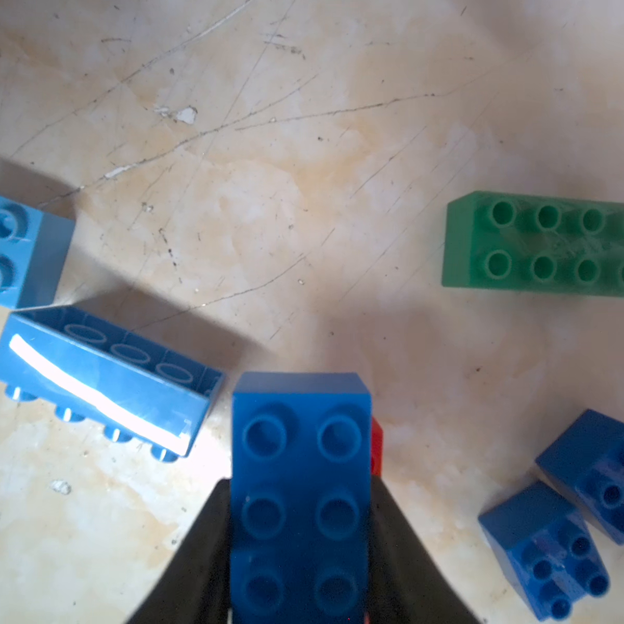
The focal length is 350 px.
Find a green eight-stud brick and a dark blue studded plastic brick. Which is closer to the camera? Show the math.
Green eight-stud brick: pixel (518, 241), depth ≈ 12.5 cm
Dark blue studded plastic brick: pixel (300, 503), depth ≈ 7.6 cm
Depths: 7.6 < 12.5
Closer: dark blue studded plastic brick
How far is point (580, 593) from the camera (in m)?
0.131
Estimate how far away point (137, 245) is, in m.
0.134
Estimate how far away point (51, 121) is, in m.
0.130
